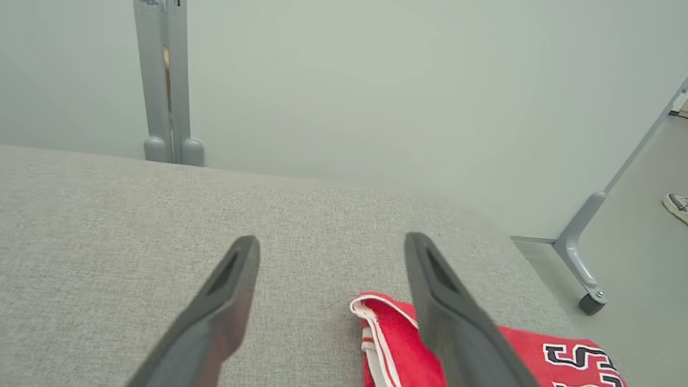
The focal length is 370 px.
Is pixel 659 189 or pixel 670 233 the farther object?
pixel 659 189

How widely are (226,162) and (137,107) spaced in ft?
0.606

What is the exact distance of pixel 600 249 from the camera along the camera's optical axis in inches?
49.86

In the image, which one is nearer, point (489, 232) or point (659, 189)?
point (489, 232)

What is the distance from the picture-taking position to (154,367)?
0.062 metres

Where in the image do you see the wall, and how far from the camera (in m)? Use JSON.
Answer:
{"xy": [364, 61], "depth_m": 0.654}

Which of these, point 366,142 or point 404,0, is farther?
point 366,142

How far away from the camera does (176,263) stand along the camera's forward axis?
0.901 ft

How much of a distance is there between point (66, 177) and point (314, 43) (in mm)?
431

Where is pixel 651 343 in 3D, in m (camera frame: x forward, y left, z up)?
(0.952, -0.789, -0.386)

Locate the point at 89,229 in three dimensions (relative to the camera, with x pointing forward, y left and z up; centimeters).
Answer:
(28.1, 20.5, -2.9)

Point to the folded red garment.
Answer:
[525,355]

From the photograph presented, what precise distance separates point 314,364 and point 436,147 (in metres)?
0.615

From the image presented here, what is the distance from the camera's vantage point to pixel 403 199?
0.453 m

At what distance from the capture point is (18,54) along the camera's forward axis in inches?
21.75

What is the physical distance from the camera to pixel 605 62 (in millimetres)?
723

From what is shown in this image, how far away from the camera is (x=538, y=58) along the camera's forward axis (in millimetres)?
698

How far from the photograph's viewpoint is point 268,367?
0.742 ft

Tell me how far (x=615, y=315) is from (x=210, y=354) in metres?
1.251
